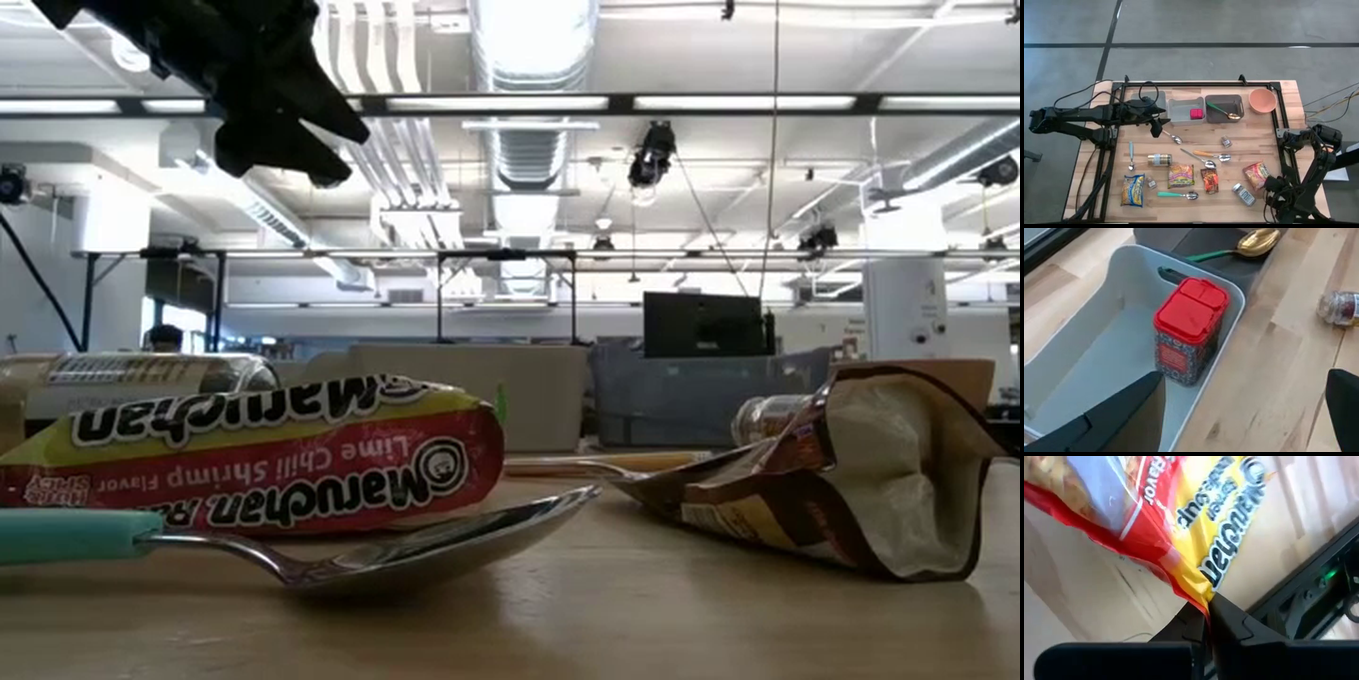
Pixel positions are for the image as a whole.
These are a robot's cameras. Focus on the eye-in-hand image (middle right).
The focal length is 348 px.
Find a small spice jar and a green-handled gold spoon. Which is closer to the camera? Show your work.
Small spice jar: pixel (1346, 306), depth ≈ 40.7 cm
Green-handled gold spoon: pixel (1241, 243), depth ≈ 47.2 cm
Comparison: 40.7 < 47.2
Closer to the camera: small spice jar
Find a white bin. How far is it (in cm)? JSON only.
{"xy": [1074, 368], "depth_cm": 33.8}
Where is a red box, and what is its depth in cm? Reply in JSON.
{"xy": [1190, 329], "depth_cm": 28.5}
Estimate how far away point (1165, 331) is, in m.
0.29
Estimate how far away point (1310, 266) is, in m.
0.49
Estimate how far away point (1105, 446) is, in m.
0.06
